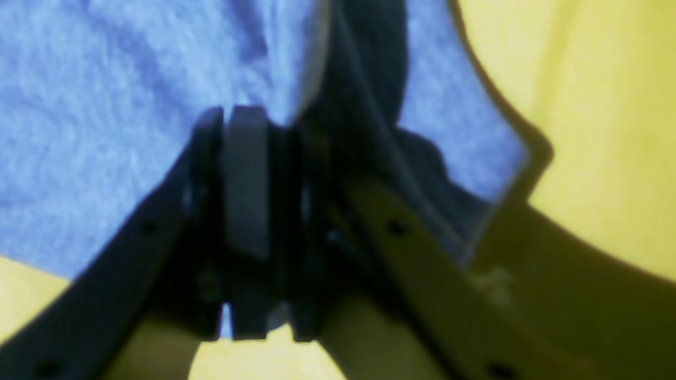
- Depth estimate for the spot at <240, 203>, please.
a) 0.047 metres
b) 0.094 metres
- b
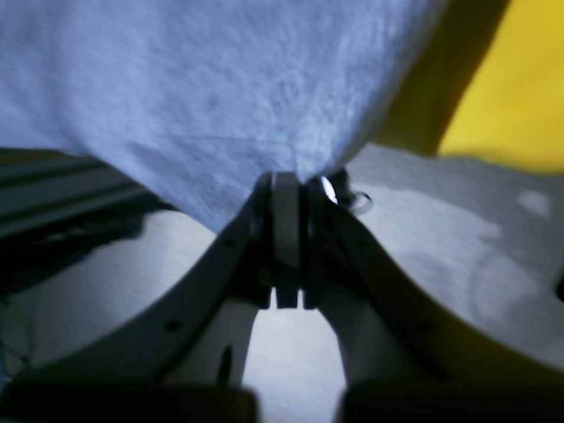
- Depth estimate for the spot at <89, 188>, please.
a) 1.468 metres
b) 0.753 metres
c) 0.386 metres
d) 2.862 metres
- c
